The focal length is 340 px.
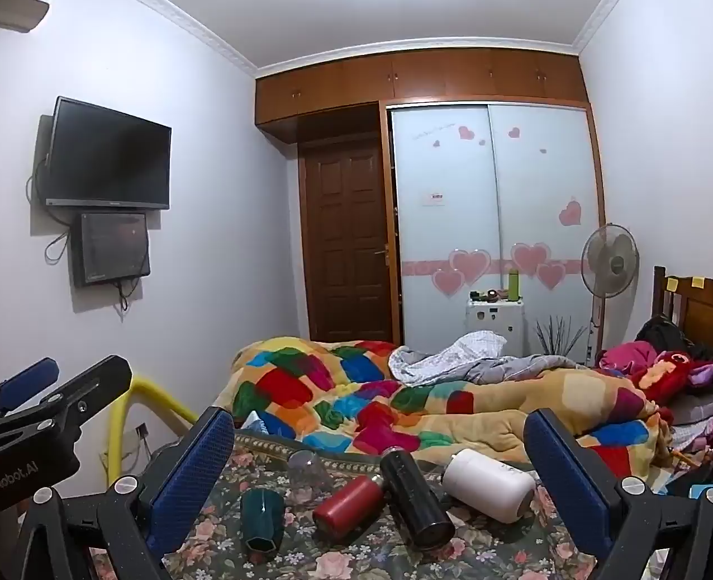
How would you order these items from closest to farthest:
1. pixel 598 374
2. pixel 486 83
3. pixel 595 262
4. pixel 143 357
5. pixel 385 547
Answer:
pixel 385 547
pixel 598 374
pixel 143 357
pixel 595 262
pixel 486 83

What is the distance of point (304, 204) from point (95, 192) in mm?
2153

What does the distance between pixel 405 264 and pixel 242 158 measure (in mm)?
1416

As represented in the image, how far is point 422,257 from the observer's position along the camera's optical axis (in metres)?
2.320

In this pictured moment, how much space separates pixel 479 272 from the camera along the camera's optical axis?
2227mm

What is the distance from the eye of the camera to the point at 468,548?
358 mm

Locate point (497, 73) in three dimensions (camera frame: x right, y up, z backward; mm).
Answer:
(966, 1569, -1967)

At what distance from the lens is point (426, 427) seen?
85.3cm

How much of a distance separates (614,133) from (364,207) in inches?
82.61

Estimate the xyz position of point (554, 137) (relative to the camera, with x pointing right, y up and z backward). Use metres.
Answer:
(1.356, 1.098, -1.958)

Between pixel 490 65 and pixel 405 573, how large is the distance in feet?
8.966

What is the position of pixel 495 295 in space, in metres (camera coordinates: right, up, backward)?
(0.852, -0.026, -2.001)

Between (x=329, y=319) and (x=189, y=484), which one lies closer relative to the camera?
(x=189, y=484)

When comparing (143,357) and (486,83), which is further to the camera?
(486,83)

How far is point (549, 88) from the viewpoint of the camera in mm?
1891

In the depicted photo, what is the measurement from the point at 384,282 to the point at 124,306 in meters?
2.133

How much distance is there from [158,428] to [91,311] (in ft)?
2.191

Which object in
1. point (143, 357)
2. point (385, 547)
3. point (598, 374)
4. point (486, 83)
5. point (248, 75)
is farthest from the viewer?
point (248, 75)

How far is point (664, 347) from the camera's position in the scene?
0.935 m

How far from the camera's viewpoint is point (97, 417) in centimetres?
103.4

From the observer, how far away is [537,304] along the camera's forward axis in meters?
2.126

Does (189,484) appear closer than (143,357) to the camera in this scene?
Yes

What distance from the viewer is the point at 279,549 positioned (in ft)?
1.284
